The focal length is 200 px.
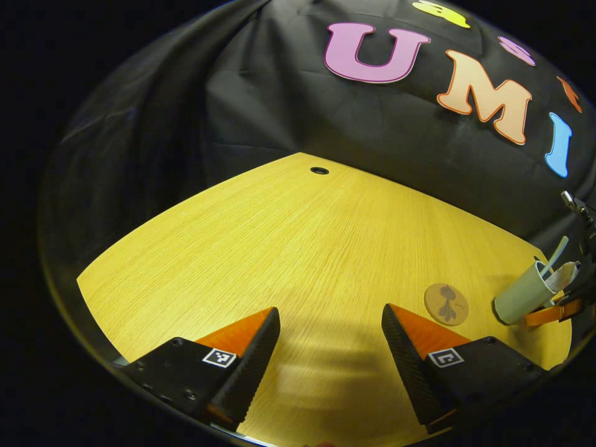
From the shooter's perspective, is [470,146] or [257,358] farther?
[470,146]

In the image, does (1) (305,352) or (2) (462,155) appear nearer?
(1) (305,352)

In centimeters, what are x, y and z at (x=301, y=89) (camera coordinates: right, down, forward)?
(-1.5, -48.1, 49.6)

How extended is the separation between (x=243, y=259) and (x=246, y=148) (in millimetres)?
526

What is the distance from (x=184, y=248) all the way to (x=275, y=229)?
5.31 inches

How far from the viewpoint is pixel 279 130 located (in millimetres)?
588

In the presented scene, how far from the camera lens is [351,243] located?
0.931 ft

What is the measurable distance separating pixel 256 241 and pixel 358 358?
20.0cm

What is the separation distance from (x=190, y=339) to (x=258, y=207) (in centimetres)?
25.3

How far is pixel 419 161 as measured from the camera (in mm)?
490

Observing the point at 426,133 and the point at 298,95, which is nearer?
the point at 426,133

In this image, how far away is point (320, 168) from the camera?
0.549m

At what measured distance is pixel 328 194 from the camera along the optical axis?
0.413 metres

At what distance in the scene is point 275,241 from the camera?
26.7 cm

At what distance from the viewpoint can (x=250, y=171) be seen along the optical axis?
460 millimetres

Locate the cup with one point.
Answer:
(523,297)

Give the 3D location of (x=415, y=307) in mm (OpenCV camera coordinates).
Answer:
(138, 118, 190)

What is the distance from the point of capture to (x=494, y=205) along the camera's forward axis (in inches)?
16.42

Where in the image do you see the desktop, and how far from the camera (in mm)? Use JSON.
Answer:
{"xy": [308, 248], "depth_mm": 264}

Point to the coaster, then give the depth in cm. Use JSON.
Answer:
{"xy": [446, 303], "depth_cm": 19.1}
